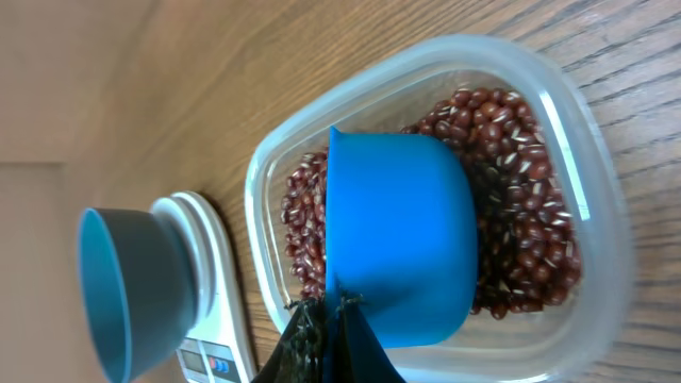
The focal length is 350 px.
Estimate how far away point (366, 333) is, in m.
0.07
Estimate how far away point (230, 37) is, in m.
0.32
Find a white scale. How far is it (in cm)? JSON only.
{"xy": [214, 352], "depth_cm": 35.1}
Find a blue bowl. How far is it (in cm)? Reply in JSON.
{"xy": [135, 276], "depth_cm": 27.5}
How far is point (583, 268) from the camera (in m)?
0.09
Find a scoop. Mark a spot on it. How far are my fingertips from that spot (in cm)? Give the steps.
Where the fingertips would meet: pixel (337, 316), depth ≈ 9.5 cm
Scoop: pixel (400, 214), depth ≈ 10.3 cm
Ahead = object depth − fingertip depth = 10.3 − 9.5 = 0.8 cm
Right of the fingertips ≈ 1.9 cm
Down from the fingertips ≈ -2.8 cm
Straight-line distance = √(ahead² + right² + down²) = √(0.8² + 1.9² + (-2.8)²) = 3.5 cm
